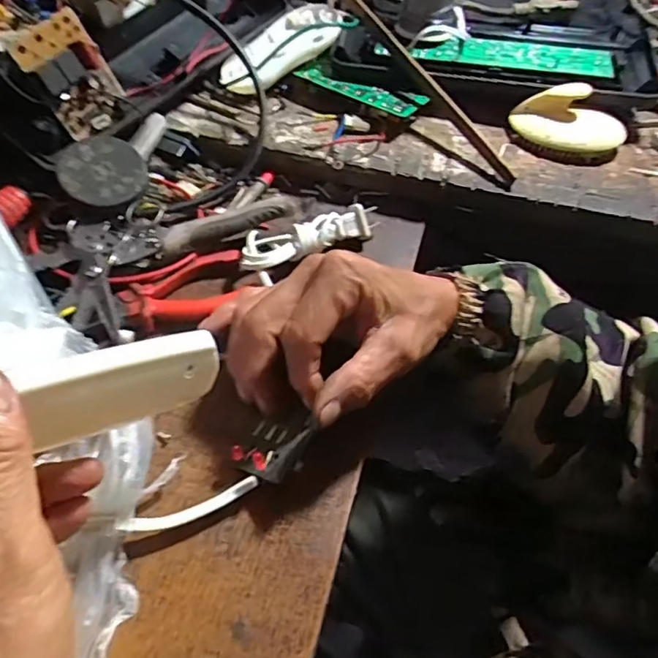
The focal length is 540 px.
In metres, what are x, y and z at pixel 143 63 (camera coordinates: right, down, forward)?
(-0.163, -0.233, 0.472)

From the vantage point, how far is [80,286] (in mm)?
342

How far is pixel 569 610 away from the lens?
18.45 inches

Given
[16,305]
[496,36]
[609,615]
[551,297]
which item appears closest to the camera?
[16,305]

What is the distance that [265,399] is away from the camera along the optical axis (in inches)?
11.87

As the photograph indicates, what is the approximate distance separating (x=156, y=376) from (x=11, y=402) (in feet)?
0.195

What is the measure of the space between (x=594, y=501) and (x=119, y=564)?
0.347 m

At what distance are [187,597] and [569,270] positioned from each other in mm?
367

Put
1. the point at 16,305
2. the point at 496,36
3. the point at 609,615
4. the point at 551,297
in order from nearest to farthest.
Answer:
1. the point at 16,305
2. the point at 551,297
3. the point at 609,615
4. the point at 496,36

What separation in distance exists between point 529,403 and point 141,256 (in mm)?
286

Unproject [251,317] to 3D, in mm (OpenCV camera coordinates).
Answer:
(-44, -6, 301)

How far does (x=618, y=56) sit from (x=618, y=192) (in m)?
0.159

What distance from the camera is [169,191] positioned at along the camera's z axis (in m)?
0.438

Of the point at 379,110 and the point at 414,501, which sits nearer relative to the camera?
the point at 379,110

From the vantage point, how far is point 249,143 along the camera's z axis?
450 mm

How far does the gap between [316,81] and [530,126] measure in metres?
0.192

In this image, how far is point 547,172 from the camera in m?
0.446

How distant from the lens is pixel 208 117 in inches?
18.42

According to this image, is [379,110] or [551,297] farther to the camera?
[379,110]

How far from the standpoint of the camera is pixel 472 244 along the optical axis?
0.440m

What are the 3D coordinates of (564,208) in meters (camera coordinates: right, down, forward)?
(0.184, -0.094, 0.422)

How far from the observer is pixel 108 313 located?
1.097 ft

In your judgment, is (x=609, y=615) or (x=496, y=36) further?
(x=496, y=36)
